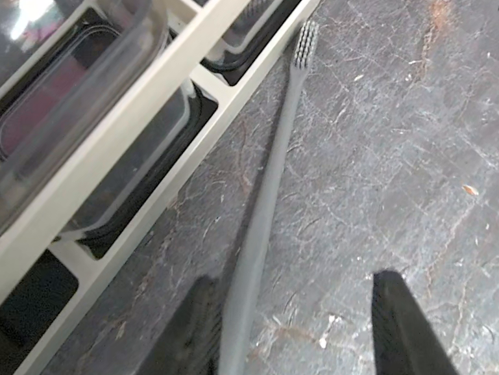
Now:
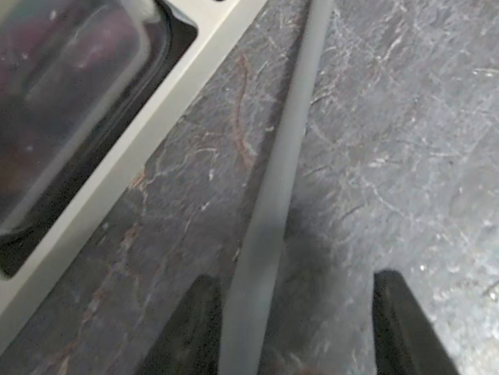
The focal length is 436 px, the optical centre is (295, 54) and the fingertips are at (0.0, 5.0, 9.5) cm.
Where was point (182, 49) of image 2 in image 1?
[208, 116]
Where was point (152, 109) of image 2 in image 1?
[187, 156]
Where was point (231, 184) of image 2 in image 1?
[235, 205]
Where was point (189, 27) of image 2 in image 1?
[213, 102]
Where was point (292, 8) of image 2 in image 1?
[275, 89]
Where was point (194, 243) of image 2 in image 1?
[210, 244]
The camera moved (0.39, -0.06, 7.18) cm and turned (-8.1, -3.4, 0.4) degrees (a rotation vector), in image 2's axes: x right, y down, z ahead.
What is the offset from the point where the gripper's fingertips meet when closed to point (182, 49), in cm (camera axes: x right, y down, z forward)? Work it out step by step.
In image 1: (208, 116)
Lens distortion: small
Corrected for the turn = (208, 116) rotated by (8.1, 3.4, -0.4) degrees = (236, 54)
Shift in x = 236 − 182 = 54 px
Pixels from centre = 236 − 295 = -59 px
Depth = (focal length × move right − pixels from centre × move ahead) / shift = (436 × 0.39 − (-59) × 7.18) / 54 = (170.04 − (-423.62)) / 54 = 593.66 / 54 = 11.0 cm
Right of the camera = (x − centre x) × depth / focal length = (182 − 295) × 11.0 / 436 = -2.9 cm
Down from the camera = (y − centre y) × depth / focal length = (49 − 54) × 11.0 / 436 = -0.1 cm
Offset = (right, down, depth) − fingertips = (-2.9, -0.1, 11.0) − (0.0, 5.0, 9.5) = (-2.9, -5.1, 1.5) cm
Between the fingers? no
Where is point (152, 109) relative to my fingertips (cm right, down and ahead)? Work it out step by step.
In image 1: (187, 156)
Lens distortion: small
Corrected for the turn = (187, 156) rotated by (8.1, 3.4, -0.4) degrees = (217, 92)
Shift in x = 217 − 152 = 65 px
Pixels from centre = 217 − 295 = -78 px
Depth = (focal length × move right − pixels from centre × move ahead) / shift = (436 × 0.39 − (-78) × 7.18) / 65 = (170.04 − (-560.04)) / 65 = 730.08 / 65 = 11.2 cm
Right of the camera = (x − centre x) × depth / focal length = (152 − 295) × 11.2 / 436 = -3.7 cm
Down from the camera = (y − centre y) × depth / focal length = (109 − 54) × 11.2 / 436 = 1.4 cm
Offset = (right, down, depth) − fingertips = (-3.7, 1.4, 11.2) − (0.0, 5.0, 9.5) = (-3.7, -3.6, 1.7) cm
Between the fingers? no
